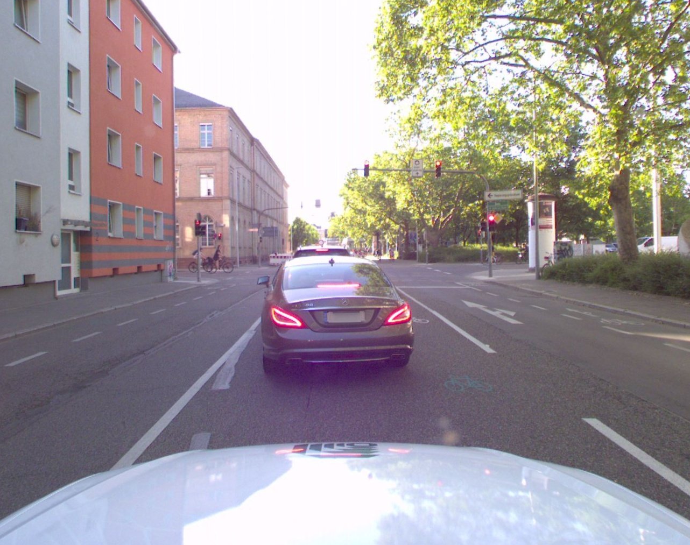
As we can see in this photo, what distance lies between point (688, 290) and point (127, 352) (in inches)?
516

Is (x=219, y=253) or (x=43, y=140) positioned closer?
(x=43, y=140)

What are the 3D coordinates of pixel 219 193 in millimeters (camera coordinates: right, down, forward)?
(-10826, -6705, 43995)

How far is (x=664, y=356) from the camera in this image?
748 centimetres

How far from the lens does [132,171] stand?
21.6 metres

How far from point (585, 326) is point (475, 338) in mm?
2942

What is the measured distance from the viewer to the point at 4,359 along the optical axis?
7.89 m

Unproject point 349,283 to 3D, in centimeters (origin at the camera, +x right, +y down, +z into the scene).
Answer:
(3, 12, 633)

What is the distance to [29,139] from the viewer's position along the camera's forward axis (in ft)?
46.5

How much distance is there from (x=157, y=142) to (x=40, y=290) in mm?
11810

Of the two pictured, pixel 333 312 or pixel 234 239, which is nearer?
pixel 333 312

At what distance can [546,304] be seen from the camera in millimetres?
14258

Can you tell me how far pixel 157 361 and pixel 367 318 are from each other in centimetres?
343

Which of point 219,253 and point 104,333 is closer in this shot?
point 104,333

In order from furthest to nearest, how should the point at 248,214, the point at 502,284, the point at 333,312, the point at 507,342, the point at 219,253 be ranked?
the point at 248,214
the point at 219,253
the point at 502,284
the point at 507,342
the point at 333,312

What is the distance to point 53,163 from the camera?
1539 centimetres

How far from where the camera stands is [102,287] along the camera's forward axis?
19203 millimetres

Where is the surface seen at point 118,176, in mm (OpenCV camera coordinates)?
(-9031, -3802, 20200)

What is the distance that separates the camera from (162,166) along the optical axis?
2540 centimetres

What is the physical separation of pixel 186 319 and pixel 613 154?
1249 cm

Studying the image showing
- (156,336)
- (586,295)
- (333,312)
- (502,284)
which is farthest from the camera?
(502,284)

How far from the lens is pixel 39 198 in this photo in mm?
14721

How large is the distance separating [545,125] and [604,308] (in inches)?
367
